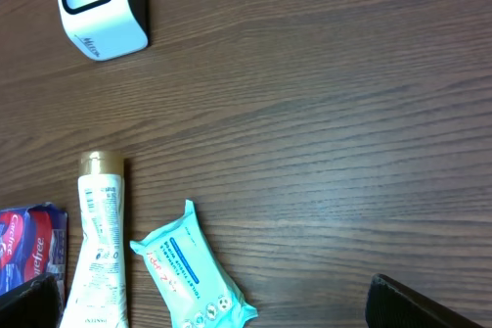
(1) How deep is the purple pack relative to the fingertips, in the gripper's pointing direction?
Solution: 19.0 centimeters
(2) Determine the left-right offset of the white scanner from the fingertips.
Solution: left by 12.2 centimeters
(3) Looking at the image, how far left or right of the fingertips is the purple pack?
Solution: left by 20.7 centimeters
